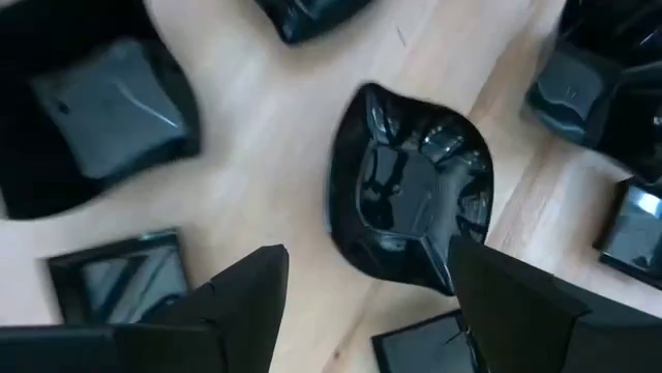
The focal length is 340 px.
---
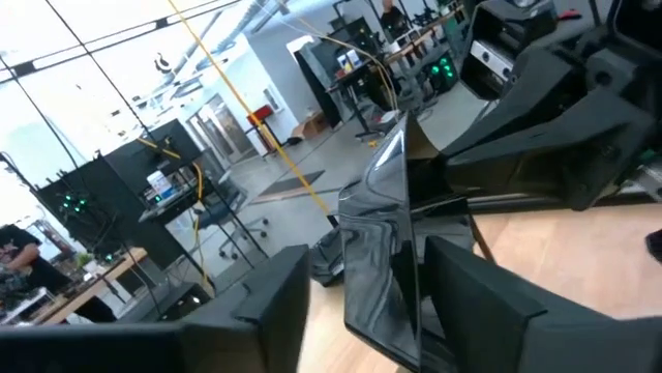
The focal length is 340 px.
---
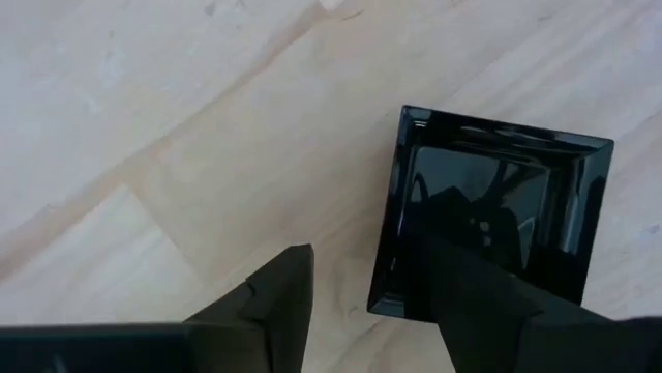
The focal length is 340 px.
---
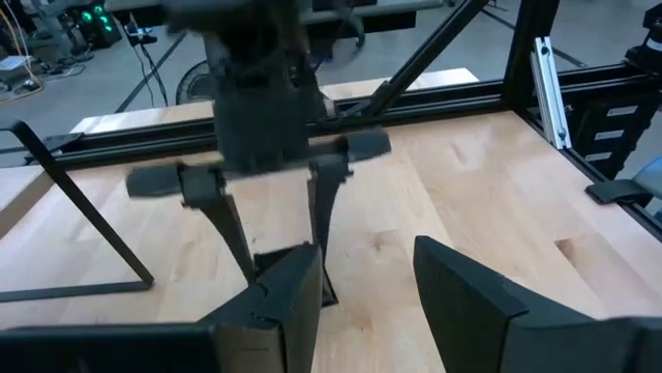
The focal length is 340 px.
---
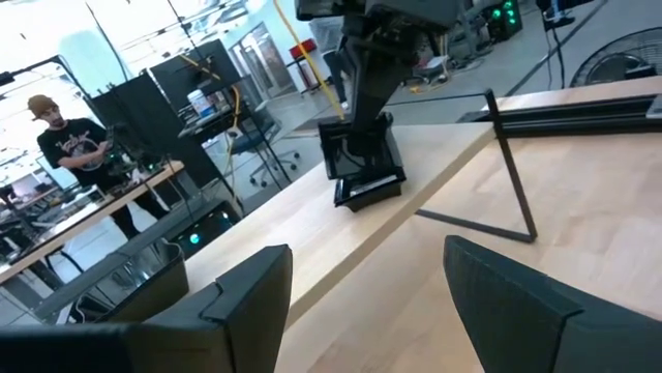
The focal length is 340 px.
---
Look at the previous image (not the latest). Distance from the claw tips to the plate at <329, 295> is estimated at 0.198 metres.
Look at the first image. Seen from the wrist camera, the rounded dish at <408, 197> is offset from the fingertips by 0.024 metres right.
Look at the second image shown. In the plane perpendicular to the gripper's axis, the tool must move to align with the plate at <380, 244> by 0.005 metres right and 0.003 metres up.
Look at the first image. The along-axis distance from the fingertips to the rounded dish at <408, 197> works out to 0.047 metres.
